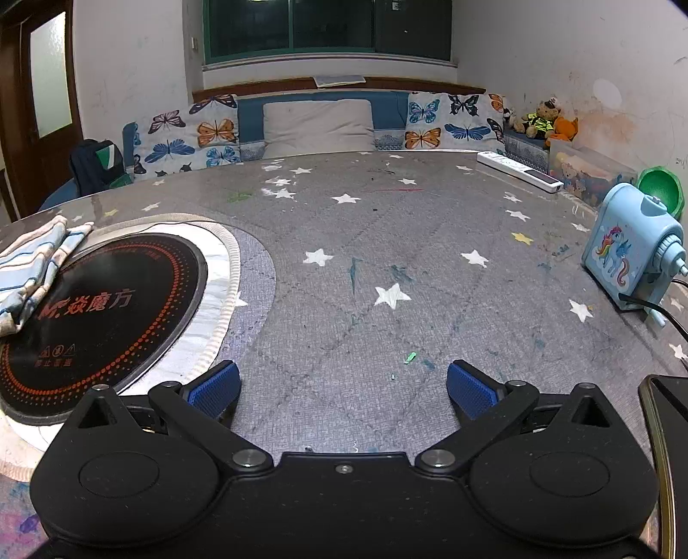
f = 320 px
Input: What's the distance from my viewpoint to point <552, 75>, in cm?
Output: 125.1
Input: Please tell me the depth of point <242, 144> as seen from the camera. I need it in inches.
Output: 61.6
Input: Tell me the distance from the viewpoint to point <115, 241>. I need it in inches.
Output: 11.1
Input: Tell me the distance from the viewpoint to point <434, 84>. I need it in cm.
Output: 188.4
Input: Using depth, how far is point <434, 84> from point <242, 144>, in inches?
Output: 54.8
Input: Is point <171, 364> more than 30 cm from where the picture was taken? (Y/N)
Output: N
